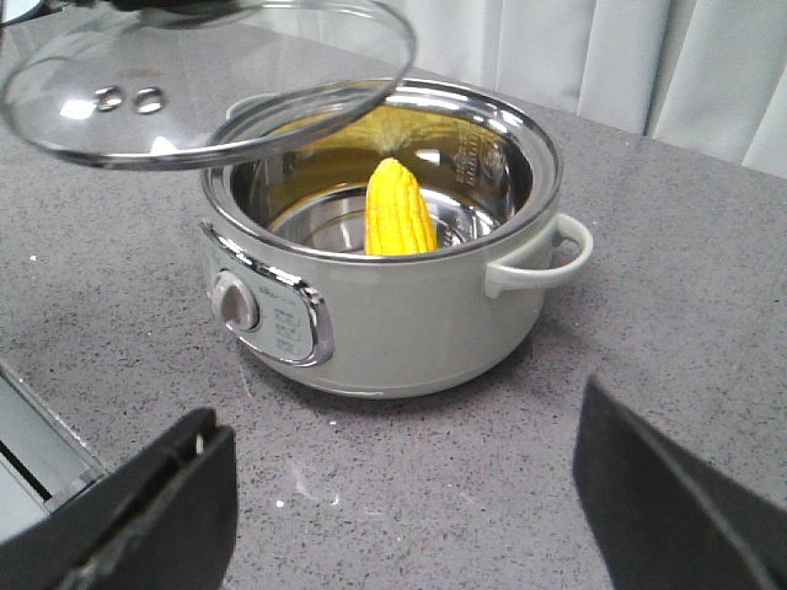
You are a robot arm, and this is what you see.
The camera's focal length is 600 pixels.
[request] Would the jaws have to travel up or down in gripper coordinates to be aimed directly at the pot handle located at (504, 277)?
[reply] down
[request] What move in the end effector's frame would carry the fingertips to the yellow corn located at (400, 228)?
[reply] 2 mm right, then 40 mm down, then 300 mm forward
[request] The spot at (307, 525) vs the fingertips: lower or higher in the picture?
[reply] lower
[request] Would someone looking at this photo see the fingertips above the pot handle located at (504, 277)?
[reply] no
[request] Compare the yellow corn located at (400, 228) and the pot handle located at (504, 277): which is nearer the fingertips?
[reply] pot handle
